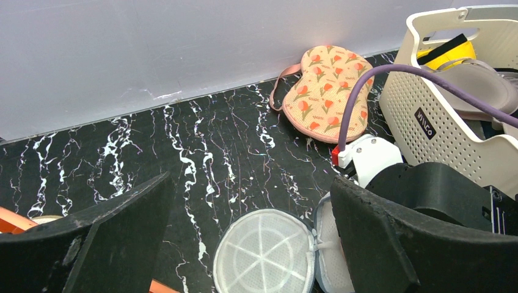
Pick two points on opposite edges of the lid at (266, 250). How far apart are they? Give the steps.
True size: about 14.6 cm
Edge pixels: (216, 250), (314, 250)
Apparent size = 314 - 216 = 98 px
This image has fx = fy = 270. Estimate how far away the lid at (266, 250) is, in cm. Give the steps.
Distance from the camera = focal length * true size / apparent size = 270 * 14.6 / 98 = 40.2 cm
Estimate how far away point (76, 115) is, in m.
0.595
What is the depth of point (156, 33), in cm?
52.8
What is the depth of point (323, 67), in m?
0.625
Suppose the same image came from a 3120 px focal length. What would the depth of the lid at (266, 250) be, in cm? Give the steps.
Distance from the camera = focal length * true size / apparent size = 3120 * 14.6 / 98 = 464.8 cm
